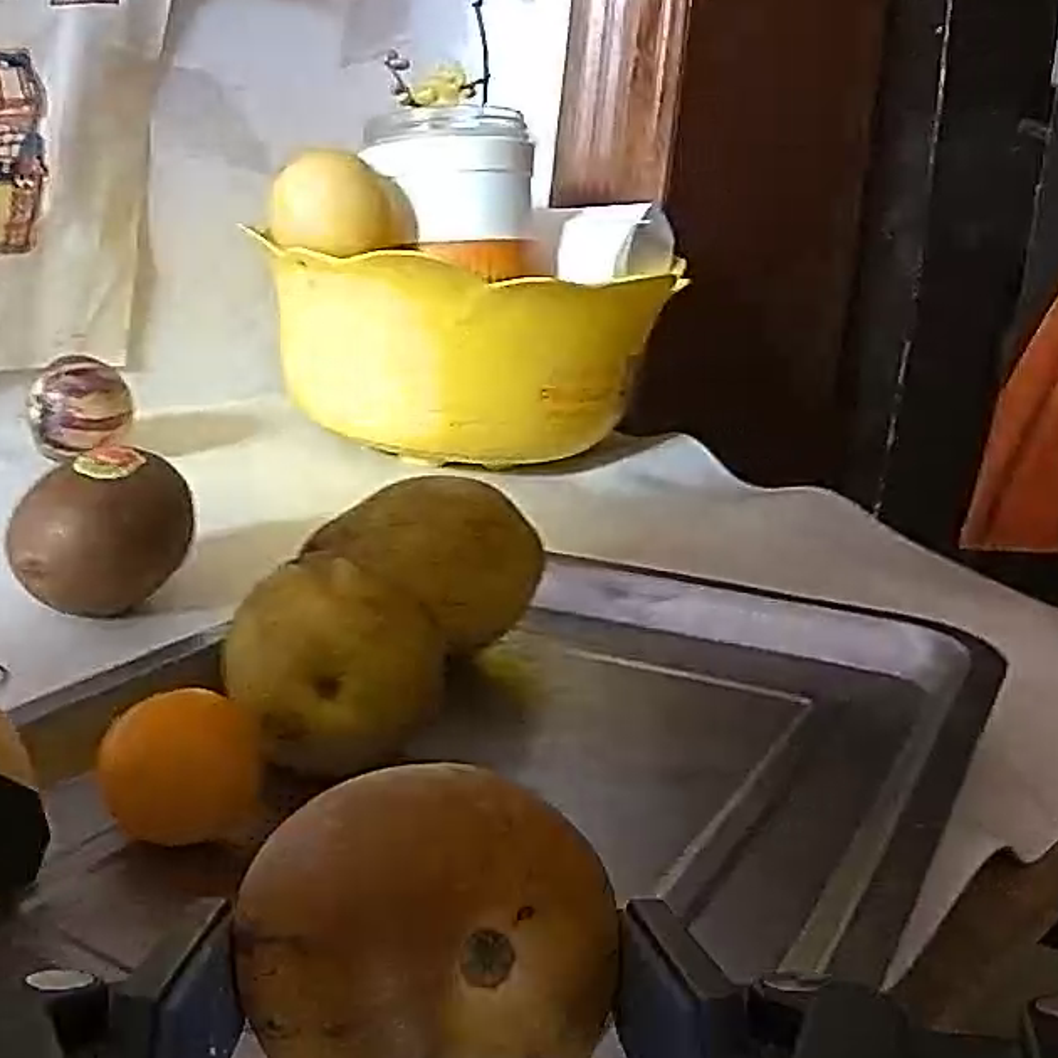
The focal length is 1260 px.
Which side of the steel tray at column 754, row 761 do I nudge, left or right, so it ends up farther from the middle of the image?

left

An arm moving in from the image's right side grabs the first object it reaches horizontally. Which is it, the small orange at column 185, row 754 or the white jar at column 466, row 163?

the white jar

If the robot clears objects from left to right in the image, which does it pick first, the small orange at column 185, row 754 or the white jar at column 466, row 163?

the small orange

